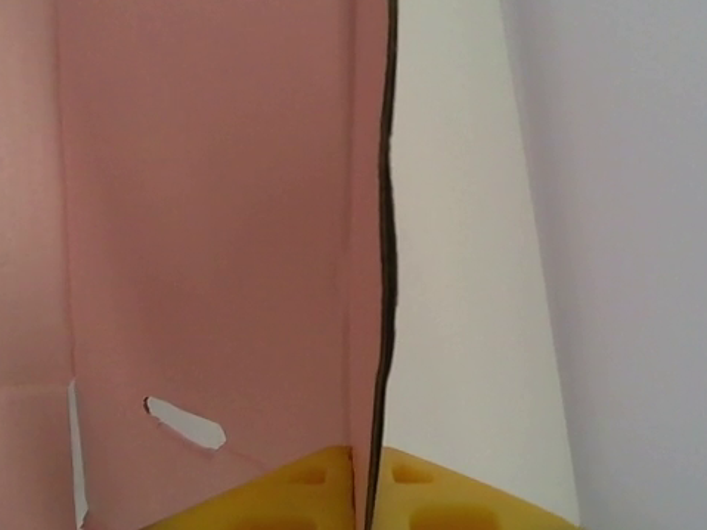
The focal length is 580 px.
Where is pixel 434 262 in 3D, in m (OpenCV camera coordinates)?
(0.044, -0.002, 0.317)

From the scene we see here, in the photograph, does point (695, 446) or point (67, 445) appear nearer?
point (67, 445)

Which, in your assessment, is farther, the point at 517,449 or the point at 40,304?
the point at 517,449

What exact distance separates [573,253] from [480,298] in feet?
0.485

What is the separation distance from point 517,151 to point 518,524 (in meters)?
0.353

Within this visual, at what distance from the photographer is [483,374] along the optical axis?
364mm

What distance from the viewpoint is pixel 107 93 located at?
0.161 m

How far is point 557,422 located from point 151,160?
15.77 inches

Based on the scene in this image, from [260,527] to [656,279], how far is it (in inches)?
17.78

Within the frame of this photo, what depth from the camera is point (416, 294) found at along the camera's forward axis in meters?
0.306

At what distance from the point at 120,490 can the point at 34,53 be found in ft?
0.422

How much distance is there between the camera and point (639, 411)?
514mm

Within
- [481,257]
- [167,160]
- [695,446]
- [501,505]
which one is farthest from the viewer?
[695,446]

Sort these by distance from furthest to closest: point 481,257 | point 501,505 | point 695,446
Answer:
1. point 695,446
2. point 481,257
3. point 501,505

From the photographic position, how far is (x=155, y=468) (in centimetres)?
16.8

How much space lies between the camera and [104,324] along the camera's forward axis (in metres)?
0.170

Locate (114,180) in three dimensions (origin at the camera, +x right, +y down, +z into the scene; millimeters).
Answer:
(-68, -24, 163)

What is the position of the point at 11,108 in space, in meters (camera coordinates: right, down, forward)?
(-0.094, -0.043, 0.156)

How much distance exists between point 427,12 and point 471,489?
282 mm

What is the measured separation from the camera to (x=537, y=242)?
42.1 cm

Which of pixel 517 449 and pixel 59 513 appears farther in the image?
pixel 517 449

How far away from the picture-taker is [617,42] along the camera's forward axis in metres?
0.385

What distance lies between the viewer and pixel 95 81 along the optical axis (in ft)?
0.530
